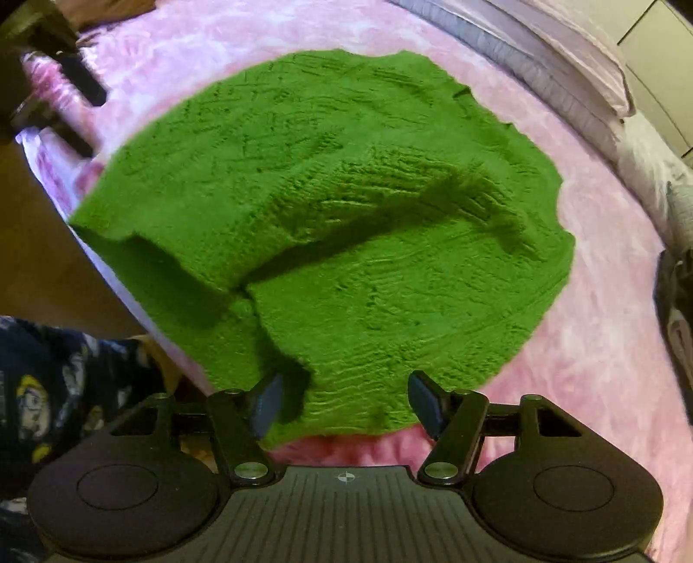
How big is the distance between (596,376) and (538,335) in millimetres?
137

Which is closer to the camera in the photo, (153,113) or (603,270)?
(153,113)

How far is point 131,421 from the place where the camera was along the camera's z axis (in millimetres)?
69

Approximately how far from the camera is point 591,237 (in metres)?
0.452

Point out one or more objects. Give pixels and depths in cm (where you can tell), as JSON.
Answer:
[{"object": "green knitted garment", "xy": [346, 208]}, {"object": "pink rose-patterned bedspread", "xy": [597, 346], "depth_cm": 35.8}, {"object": "brown floor", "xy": [39, 242]}, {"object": "patterned dark sleeve", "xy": [56, 381]}]

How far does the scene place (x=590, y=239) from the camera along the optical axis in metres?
0.448

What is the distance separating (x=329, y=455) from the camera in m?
0.226

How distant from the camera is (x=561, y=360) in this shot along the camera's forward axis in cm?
32.6

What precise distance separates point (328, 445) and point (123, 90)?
1.632 feet

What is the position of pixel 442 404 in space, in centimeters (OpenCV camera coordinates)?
(2.9, 3.3, 9.2)

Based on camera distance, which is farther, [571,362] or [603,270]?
[603,270]

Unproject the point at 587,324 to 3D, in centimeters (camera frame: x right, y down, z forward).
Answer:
(34.2, 3.8, 36.6)

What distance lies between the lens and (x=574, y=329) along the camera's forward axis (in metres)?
0.353

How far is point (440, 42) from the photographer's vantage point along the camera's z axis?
565 millimetres

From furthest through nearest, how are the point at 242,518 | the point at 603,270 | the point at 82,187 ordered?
the point at 603,270
the point at 82,187
the point at 242,518

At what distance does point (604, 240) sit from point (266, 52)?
0.694 meters

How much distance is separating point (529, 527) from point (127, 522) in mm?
67

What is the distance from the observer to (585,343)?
352mm
